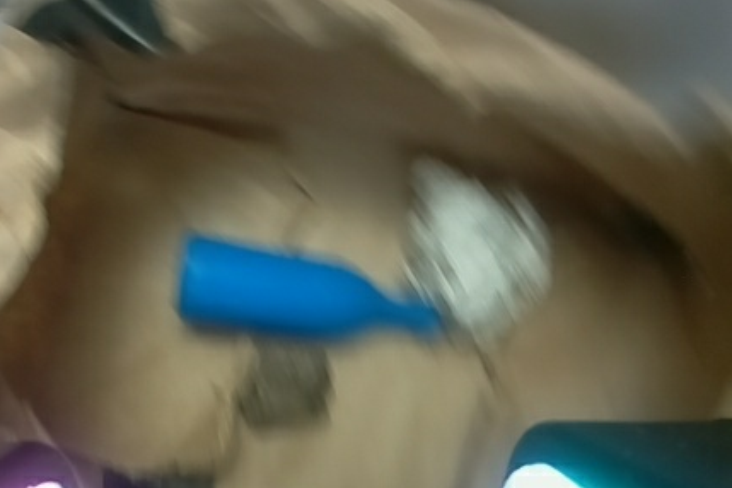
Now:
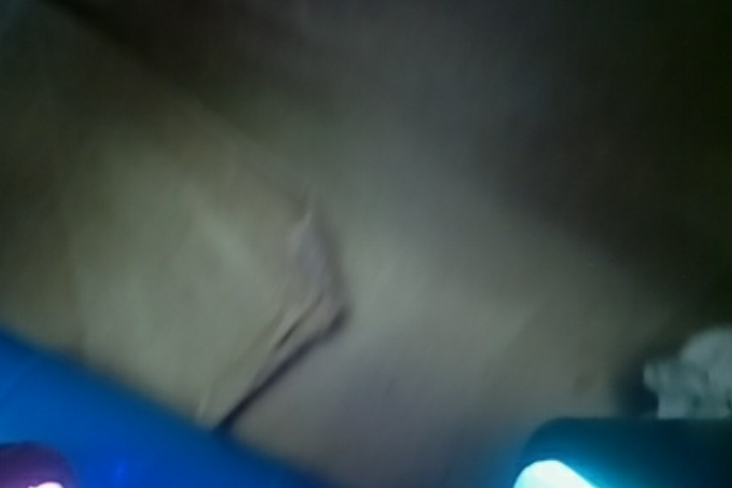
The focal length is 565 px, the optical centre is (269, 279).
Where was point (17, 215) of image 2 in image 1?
[129, 215]
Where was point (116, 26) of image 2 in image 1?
[155, 117]
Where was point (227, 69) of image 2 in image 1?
[213, 124]
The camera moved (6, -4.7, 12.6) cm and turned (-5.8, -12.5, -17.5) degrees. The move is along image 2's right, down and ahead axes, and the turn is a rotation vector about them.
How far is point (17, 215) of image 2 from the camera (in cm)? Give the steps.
In image 1: (129, 215)
Lens distortion: small
Corrected for the turn = (129, 215) rotated by (5.8, 12.5, 17.5) degrees = (286, 139)
Shift in x = 286 − 17 = 269 px
Pixels from centre = 286 − 269 = 17 px
Depth = (focal length × move right − pixels from centre × move ahead) ÷ shift = (565 × 6 − 17 × 12.6) ÷ 269 = (3390 − 214.2) ÷ 269 = 3175.8 ÷ 269 = 11.8 cm
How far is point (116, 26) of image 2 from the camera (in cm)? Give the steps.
In image 1: (155, 117)
Lens distortion: small
Corrected for the turn = (155, 117) rotated by (5.8, 12.5, 17.5) degrees = (340, 47)
Shift in x = 340 − 116 = 224 px
Pixels from centre = 340 − 269 = 71 px
Depth = (focal length × move right − pixels from centre × move ahead) ÷ shift = (565 × 6 − 71 × 12.6) ÷ 224 = (3390 − 894.6) ÷ 224 = 2495.4 ÷ 224 = 11.1 cm
